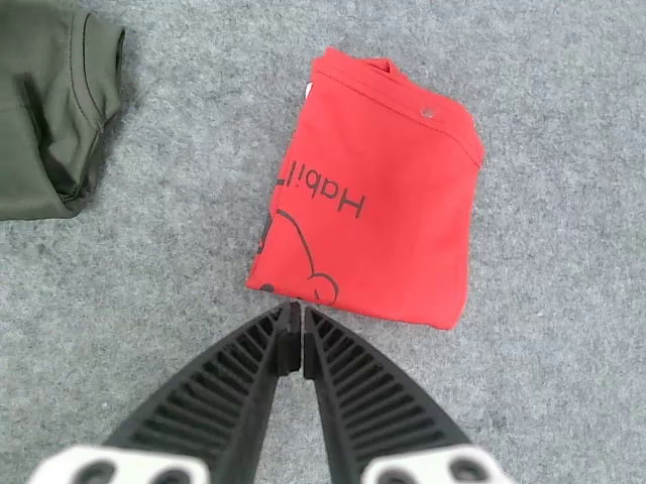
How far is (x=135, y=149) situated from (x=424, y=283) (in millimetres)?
212

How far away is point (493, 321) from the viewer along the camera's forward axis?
0.366 meters

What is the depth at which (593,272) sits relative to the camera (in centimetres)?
40.0

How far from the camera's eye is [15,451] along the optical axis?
0.260m

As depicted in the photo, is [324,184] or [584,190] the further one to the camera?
[584,190]

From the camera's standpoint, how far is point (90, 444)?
27.2 centimetres

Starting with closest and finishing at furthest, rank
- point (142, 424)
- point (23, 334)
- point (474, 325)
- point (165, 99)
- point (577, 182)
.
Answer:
point (142, 424) < point (23, 334) < point (165, 99) < point (474, 325) < point (577, 182)

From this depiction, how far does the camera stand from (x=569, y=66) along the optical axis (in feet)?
1.333

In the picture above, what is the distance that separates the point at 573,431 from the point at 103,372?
0.366 metres

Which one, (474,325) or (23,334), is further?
(474,325)

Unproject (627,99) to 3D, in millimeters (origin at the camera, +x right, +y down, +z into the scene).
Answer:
(275, -134, 425)

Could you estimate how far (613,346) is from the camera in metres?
0.401

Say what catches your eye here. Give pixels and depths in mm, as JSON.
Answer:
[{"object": "red shirt", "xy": [373, 223], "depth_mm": 317}]

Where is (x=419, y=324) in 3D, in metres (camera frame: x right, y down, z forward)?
(0.062, 0.059, 0.327)

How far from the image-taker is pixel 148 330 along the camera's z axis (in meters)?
0.286

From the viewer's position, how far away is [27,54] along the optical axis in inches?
10.77

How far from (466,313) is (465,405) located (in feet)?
0.234

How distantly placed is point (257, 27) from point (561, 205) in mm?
286
